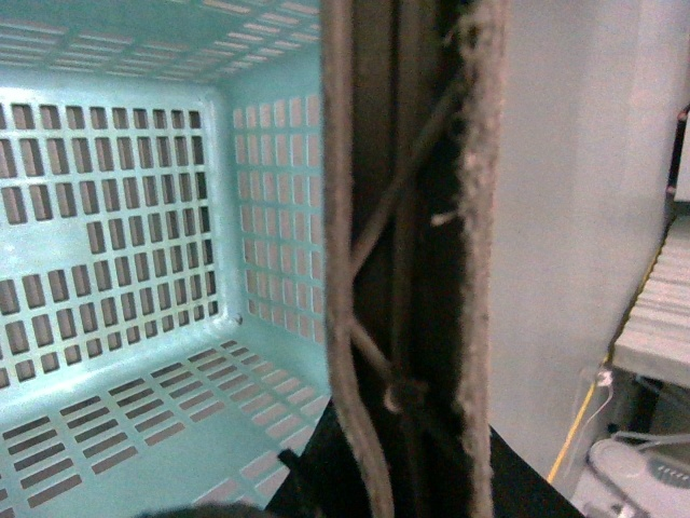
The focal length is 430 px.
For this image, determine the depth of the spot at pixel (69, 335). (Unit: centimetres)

29.9 centimetres

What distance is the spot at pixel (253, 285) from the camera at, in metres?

0.362 metres

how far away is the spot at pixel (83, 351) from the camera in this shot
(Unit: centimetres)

30.7 centimetres

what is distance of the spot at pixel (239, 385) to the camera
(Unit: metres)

0.326 metres

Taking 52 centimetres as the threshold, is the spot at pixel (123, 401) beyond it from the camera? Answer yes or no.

no

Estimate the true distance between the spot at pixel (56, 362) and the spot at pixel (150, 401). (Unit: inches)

2.7 inches

